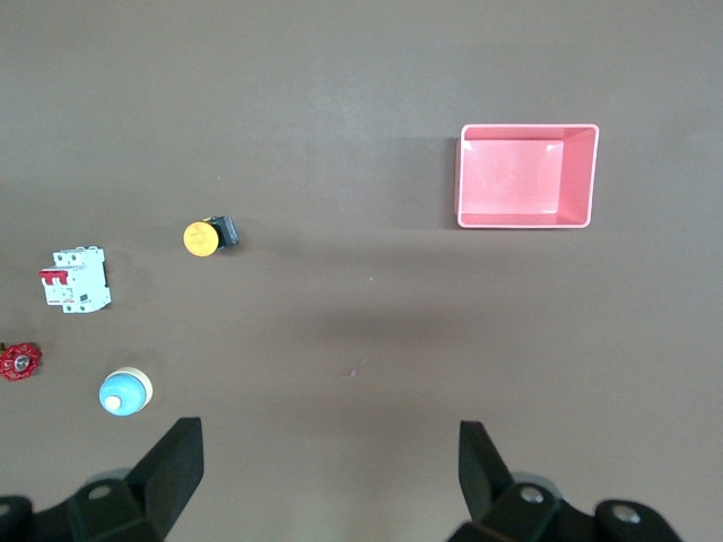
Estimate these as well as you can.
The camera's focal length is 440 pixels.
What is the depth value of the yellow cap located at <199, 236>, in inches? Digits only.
19.0

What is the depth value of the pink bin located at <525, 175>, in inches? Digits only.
21.0

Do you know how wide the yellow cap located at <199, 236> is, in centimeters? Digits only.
3.9

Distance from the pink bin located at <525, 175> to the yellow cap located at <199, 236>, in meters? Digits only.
0.391

